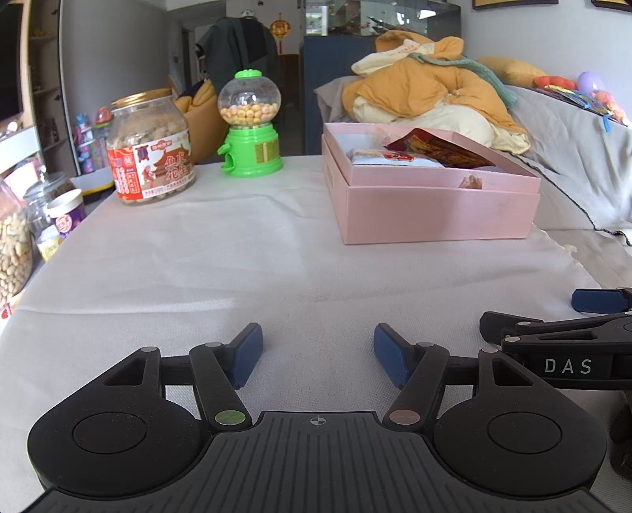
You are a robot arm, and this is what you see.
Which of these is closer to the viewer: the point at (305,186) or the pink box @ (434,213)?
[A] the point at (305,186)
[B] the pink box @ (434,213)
B
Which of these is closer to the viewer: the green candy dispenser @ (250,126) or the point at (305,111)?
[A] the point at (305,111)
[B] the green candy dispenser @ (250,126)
B
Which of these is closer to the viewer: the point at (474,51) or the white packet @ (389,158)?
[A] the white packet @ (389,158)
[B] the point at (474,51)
A
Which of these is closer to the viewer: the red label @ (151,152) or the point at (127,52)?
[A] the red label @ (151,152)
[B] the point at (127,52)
A
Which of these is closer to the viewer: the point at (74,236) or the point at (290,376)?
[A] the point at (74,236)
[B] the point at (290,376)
B
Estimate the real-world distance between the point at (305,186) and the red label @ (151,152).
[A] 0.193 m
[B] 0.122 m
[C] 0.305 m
A
